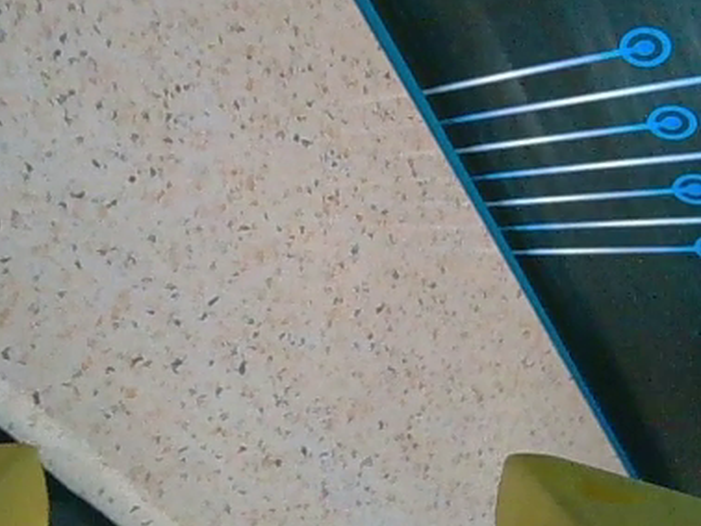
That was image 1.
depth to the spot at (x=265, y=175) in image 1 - 0.25 m.
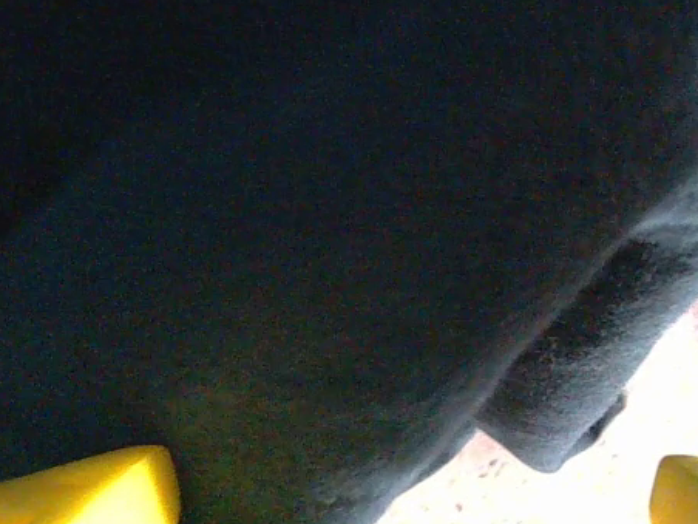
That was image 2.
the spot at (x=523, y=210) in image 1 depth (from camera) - 0.38 m.
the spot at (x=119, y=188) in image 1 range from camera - 0.21 m.
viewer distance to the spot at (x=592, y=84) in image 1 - 0.30 m.
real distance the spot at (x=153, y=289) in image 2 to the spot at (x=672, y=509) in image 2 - 0.09 m.
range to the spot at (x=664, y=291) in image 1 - 0.38 m.
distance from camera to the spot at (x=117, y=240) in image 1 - 0.21 m.
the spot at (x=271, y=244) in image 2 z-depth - 0.09 m.
